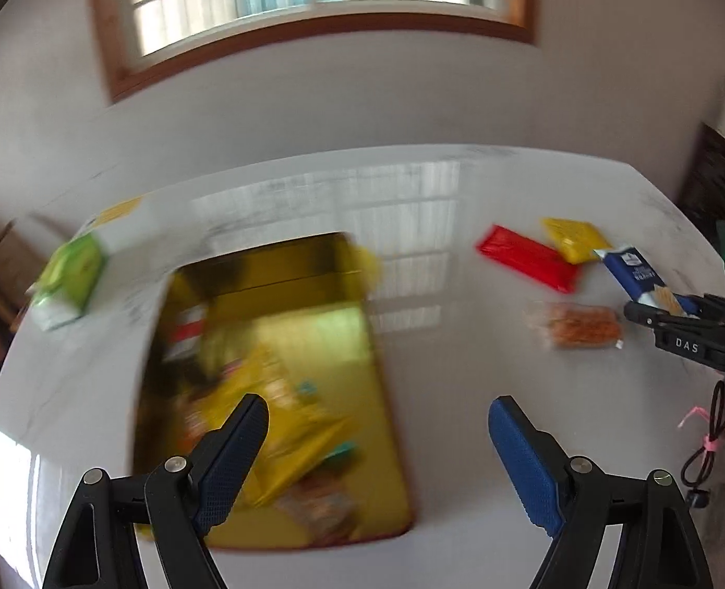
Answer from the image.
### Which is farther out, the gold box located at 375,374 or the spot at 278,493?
gold box located at 375,374

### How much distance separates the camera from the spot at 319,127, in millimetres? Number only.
993

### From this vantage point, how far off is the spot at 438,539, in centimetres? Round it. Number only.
15

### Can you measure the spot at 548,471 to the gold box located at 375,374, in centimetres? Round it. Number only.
18

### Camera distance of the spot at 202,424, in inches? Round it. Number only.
7

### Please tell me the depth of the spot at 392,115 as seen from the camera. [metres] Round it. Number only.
0.99

